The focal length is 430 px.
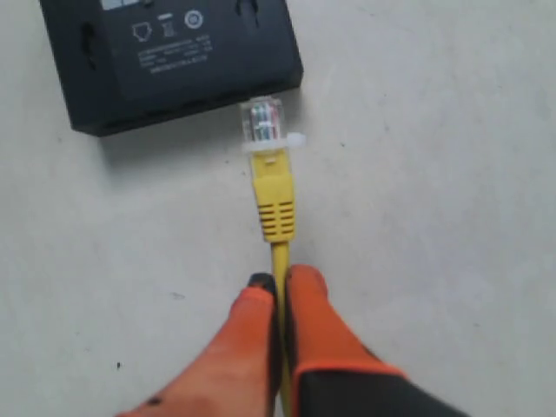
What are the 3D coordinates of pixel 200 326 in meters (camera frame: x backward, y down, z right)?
(-0.170, 0.053, -0.030)

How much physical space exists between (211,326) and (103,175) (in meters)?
0.073

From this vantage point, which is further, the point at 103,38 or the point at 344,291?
the point at 344,291

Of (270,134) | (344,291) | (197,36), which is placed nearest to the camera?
(270,134)

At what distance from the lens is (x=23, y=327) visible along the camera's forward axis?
0.170m

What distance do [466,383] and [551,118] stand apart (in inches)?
4.32

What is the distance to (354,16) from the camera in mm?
173

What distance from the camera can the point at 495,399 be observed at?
0.554 ft

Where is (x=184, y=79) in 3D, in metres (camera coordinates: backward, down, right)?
(-0.146, -0.038, -0.031)

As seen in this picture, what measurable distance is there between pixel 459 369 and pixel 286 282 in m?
0.104

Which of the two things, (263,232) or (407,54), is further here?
(407,54)

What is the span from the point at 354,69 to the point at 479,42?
0.051 metres

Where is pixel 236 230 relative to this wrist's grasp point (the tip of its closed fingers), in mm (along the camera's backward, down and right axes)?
(-50, -18, -18)

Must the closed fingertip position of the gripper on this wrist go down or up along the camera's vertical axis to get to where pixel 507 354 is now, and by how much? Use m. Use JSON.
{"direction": "down", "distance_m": 0.030}

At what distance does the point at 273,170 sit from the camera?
0.364 feet

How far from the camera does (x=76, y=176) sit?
0.561 feet

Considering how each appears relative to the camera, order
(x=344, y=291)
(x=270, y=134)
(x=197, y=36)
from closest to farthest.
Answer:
1. (x=270, y=134)
2. (x=197, y=36)
3. (x=344, y=291)

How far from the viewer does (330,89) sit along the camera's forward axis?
6.77 inches

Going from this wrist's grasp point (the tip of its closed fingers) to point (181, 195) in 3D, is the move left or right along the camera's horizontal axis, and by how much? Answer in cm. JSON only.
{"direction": "left", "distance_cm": 4.0}

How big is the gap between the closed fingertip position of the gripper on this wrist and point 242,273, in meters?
0.052

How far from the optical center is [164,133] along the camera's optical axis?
6.74 inches

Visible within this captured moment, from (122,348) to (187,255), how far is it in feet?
0.144

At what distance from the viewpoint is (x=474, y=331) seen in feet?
0.556

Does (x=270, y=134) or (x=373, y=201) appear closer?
(x=270, y=134)

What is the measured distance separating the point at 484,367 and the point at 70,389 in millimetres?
162

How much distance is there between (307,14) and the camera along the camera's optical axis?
17.2cm

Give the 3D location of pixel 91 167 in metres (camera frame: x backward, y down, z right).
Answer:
(-0.171, -0.009, -0.074)
